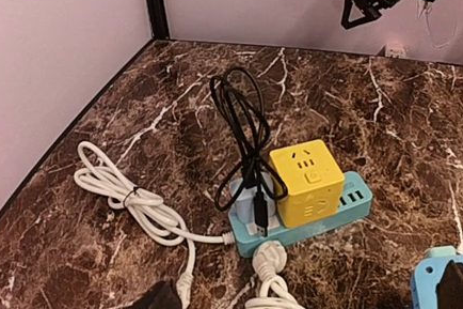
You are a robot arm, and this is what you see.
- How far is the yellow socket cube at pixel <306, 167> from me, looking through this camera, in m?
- 0.350 m
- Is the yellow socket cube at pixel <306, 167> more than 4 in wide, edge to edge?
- No
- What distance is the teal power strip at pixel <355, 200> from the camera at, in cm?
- 39.1 cm
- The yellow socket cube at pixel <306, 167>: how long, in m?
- 0.080 m
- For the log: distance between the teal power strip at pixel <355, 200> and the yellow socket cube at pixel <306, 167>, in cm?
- 8.3 cm
